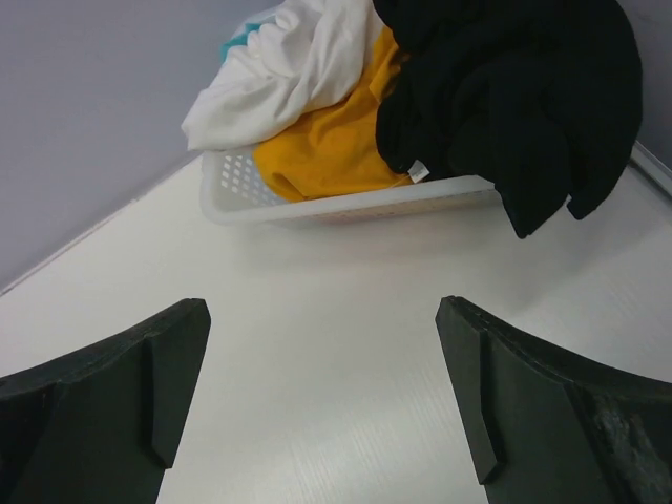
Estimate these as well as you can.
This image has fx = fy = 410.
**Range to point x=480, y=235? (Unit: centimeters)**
38.7 centimeters.

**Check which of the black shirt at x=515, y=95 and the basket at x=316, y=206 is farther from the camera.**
The basket.

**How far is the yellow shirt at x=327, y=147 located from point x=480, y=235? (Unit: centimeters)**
16.4 centimeters.

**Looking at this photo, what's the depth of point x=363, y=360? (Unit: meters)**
0.386 meters.

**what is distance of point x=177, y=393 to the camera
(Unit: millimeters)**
121 millimeters.

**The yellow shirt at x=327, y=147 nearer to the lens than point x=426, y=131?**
No.

